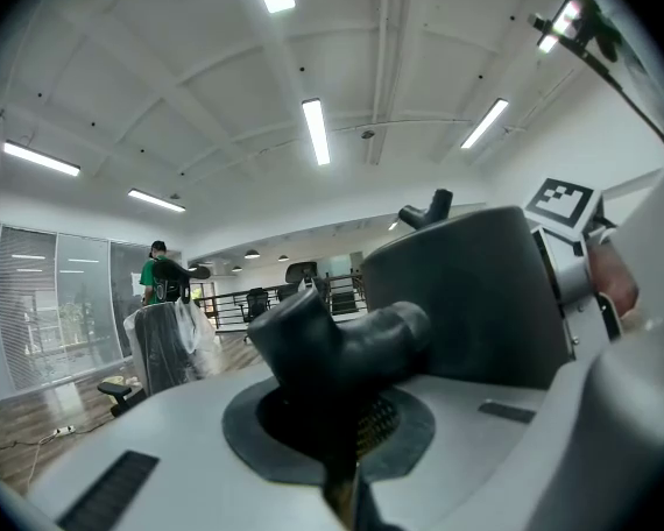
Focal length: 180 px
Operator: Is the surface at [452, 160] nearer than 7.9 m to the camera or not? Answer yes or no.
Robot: Yes
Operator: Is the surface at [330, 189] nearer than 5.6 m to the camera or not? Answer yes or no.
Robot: Yes
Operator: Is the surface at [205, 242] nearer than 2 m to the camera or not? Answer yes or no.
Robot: No
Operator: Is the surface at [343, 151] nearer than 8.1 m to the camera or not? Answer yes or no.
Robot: Yes
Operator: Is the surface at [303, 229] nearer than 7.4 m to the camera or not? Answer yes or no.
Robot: Yes
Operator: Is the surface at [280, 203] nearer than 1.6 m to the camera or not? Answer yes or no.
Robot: No
